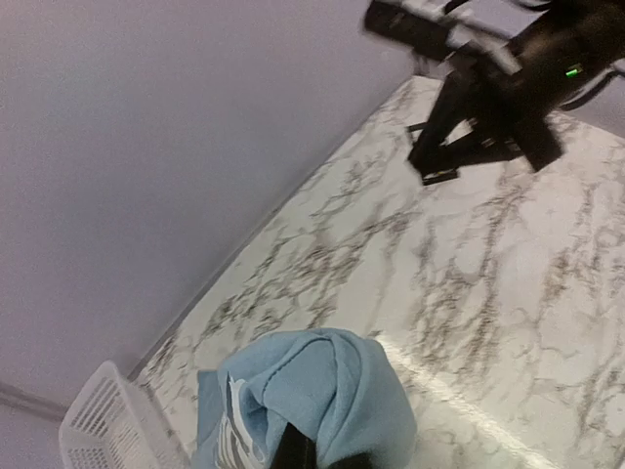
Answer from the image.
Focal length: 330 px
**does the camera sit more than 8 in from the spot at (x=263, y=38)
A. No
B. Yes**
B

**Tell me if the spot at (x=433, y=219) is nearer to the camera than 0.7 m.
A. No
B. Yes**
B

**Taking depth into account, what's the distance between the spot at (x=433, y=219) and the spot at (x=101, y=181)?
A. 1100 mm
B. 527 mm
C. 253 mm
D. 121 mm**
B

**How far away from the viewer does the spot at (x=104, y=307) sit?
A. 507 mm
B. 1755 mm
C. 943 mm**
A

